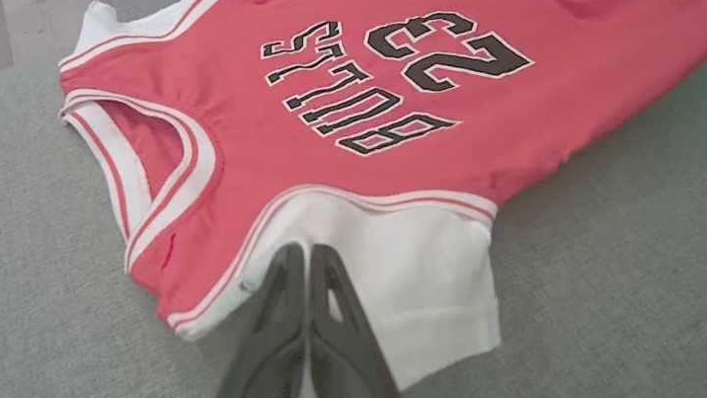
Prompt: How far away does the surface at x=589, y=149 sit from the point where this was shot?
Options: 11 inches | 25 inches | 53 inches
Response: 11 inches

Prompt: From the camera's point of view, which is nearer: the surface at x=594, y=358 or the surface at x=477, y=37?
Options: the surface at x=477, y=37 | the surface at x=594, y=358
Response: the surface at x=594, y=358

Prompt: Is the separation between the surface at x=4, y=375 and the camera under 4 inches?
Options: No | Yes
Response: No

Prompt: Estimate how far from the lens the surface at x=549, y=17 is.
Options: 15 inches | 23 inches
Response: 15 inches

Prompt: Using depth, how far is the surface at x=594, y=358 from the surface at x=589, y=149?
Options: 3 inches | 5 inches
Response: 5 inches

Prompt: Which is the closer of the two, the surface at x=67, y=330 or the surface at x=488, y=134?
Options: the surface at x=67, y=330 | the surface at x=488, y=134
Response: the surface at x=67, y=330

